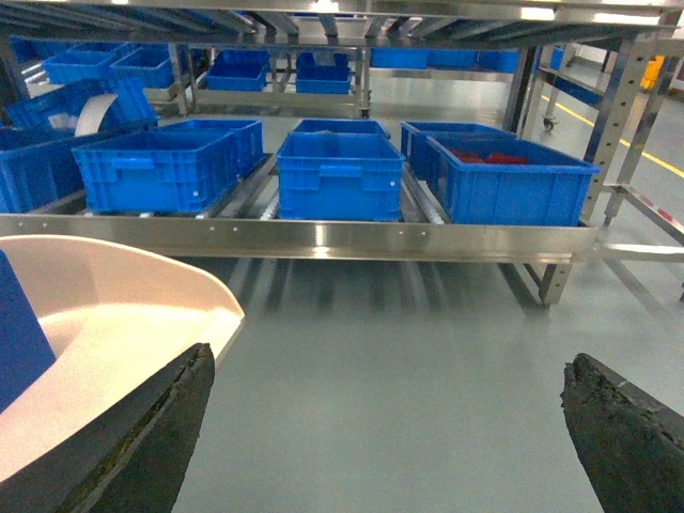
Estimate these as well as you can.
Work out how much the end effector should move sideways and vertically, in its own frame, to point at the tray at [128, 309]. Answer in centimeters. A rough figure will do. 17 left, then 11 down
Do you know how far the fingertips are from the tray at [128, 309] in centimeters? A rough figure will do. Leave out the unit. 25
